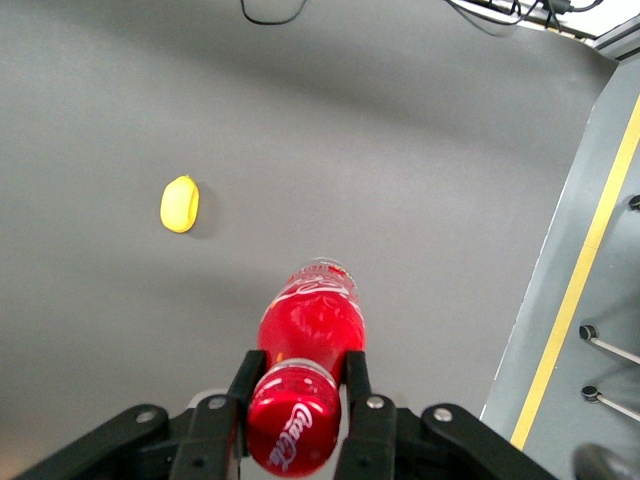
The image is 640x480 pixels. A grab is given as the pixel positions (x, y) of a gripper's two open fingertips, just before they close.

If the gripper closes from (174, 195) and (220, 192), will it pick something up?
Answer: No

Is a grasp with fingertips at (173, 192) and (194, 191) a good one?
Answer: No

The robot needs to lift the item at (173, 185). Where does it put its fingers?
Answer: [[158, 200], [207, 205]]

